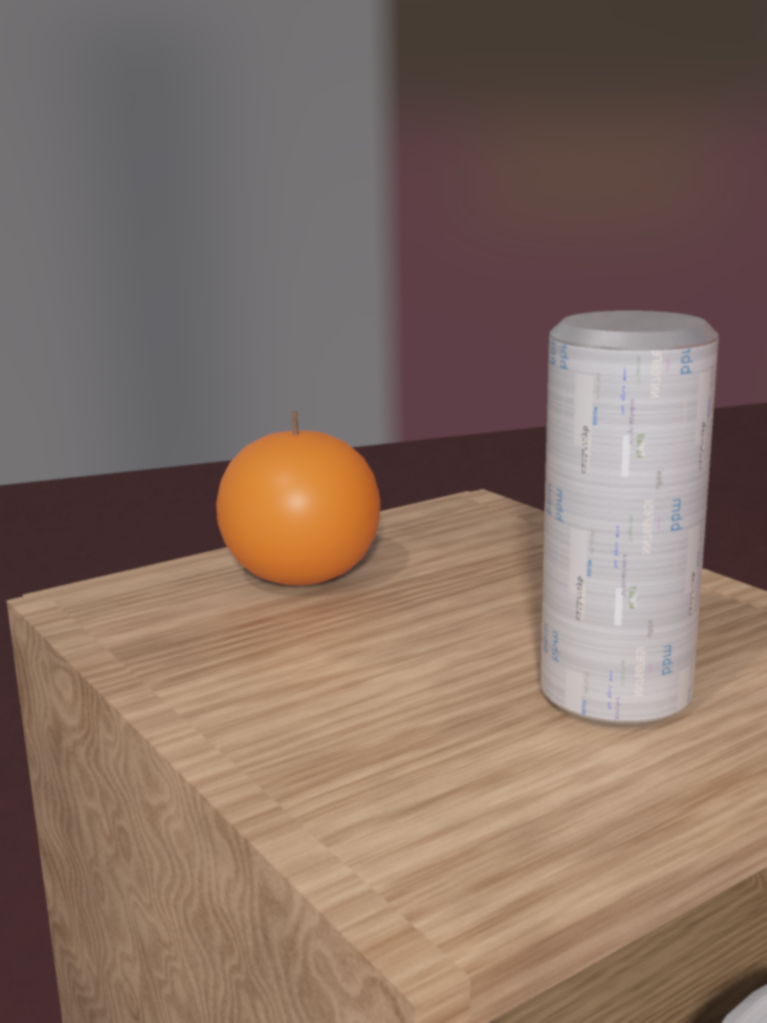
What's the depth to the can at pixel (625, 512)? Answer in a sentence. Answer: The camera sees the can at pixel (625, 512) at a depth of 35.8 cm.
Give the depth of point (727, 469) relative to the camera. Answer in a sentence. Answer: Point (727, 469) is at a depth of 479.5 cm.
What's the distance from my viewpoint to point (124, 577)? Answer in a sentence. Answer: The scene depth at point (124, 577) is 52.9 cm.
Looking at this photo, what's the depth of point (742, 853)? Answer in a sentence. Answer: From where the picture was taken, point (742, 853) is about 32.9 cm away.
From this vantage point, how far off is point (54, 826)? Answer in a sentence. Answer: Relative to the camera, point (54, 826) sits at a depth of 51.1 cm.
So how far away from us is point (340, 447) in this picture? Answer in a sentence. Answer: Measured from the camera, point (340, 447) is 50.0 cm away.
